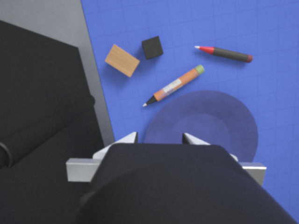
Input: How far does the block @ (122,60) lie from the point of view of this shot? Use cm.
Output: 31.4
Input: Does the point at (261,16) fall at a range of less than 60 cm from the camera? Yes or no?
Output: yes
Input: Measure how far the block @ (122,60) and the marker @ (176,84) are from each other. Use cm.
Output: 11.9
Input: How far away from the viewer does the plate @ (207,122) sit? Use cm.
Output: 38.1
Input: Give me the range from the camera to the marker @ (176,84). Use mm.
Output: 341
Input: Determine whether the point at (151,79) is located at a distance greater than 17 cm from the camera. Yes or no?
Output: yes
